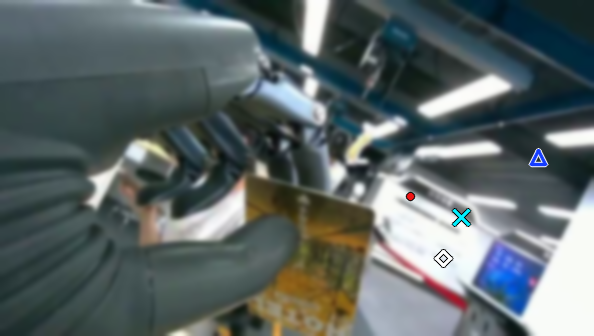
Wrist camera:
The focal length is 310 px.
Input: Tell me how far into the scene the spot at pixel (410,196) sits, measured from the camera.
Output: around 11.9 feet
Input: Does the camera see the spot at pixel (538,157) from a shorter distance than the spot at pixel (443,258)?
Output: yes
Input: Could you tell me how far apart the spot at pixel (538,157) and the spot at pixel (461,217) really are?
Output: around 5.1 feet
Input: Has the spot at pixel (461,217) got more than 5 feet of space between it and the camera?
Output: yes
